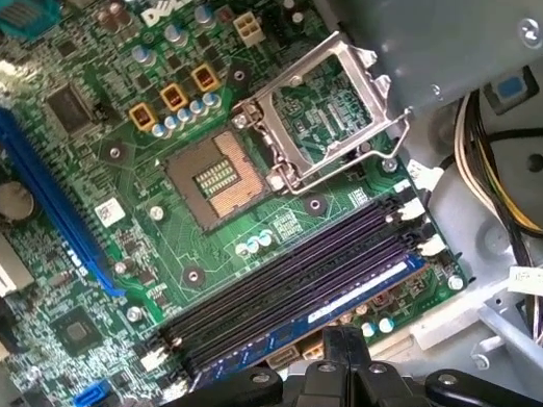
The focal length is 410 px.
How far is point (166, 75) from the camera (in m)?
0.204
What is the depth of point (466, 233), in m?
0.225
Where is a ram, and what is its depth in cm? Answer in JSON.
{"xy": [328, 307], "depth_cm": 19.9}
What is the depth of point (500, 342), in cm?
21.4
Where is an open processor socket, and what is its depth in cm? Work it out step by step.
Location: (215, 177)
Edges: (194, 144), (237, 213)
Size in pixels = sqrt((237 - 194)^2 + (213 - 144)^2) = 81 px
True size ≈ 4.0 cm
Depth = focal length * true size / size in pixels = 410 * 4.0 / 81 = 20.2 cm
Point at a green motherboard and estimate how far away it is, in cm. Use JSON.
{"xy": [115, 212], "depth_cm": 21.3}
